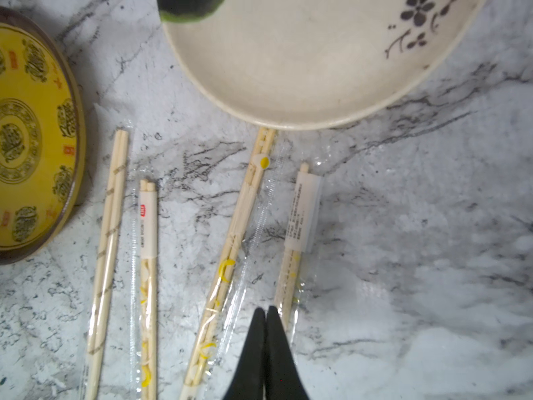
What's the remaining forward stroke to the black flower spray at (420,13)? The black flower spray at (420,13) is 6.6 centimeters ahead.
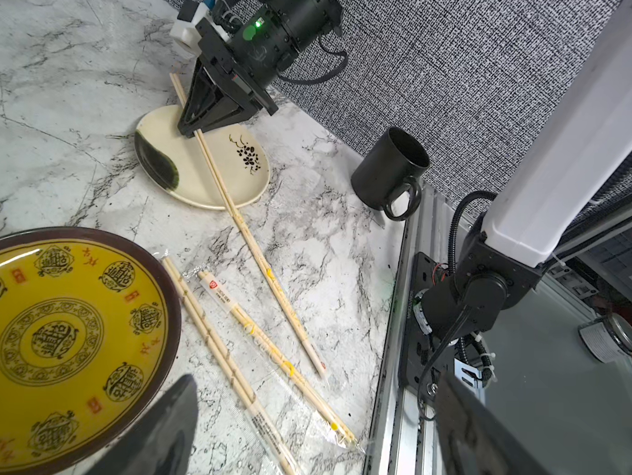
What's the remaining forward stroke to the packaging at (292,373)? The packaging at (292,373) is 11.7 centimeters ahead.
